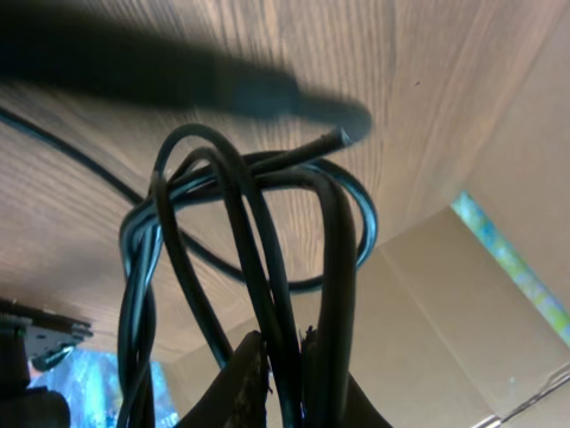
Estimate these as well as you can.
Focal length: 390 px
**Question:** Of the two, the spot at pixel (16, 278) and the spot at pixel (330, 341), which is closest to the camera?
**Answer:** The spot at pixel (330, 341)

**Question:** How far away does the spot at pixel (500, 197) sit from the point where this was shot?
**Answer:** ~786 millimetres

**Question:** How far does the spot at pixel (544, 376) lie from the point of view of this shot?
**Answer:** ~774 millimetres

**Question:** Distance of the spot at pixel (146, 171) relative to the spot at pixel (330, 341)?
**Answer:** ~323 millimetres

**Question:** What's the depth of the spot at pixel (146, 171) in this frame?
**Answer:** ~359 millimetres

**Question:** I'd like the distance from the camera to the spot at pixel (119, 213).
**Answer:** ~389 millimetres

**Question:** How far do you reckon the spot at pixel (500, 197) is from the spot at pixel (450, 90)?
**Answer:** ~386 millimetres

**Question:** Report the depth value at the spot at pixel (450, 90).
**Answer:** ~501 millimetres

